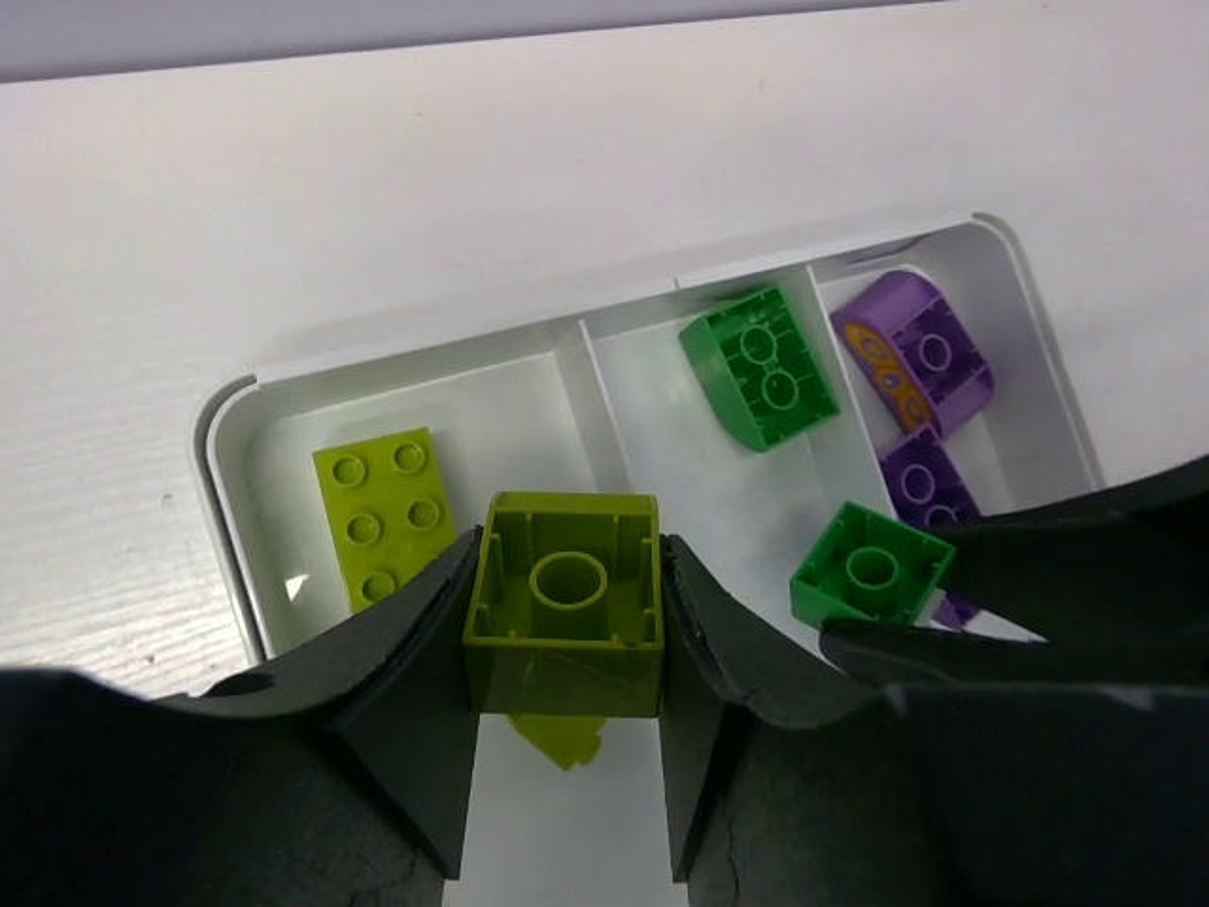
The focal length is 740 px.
- Were the small green brick at [380, 482] and the purple brick at [900, 329] swapped, would the camera then see the small green brick at [380, 482] to the right or left of the purple brick at [900, 329]?
- right
- If a card slides sideways across the lens and the small green brick at [380, 482] is still visible after the purple brick at [900, 329] is hidden, which side did the card come from, left or right?
- right
- In OpenGL-style texture coordinates with v = 0 at the bottom of the image, which has the smaller v, the small green brick at [380, 482] or the purple brick at [900, 329]?
- the small green brick
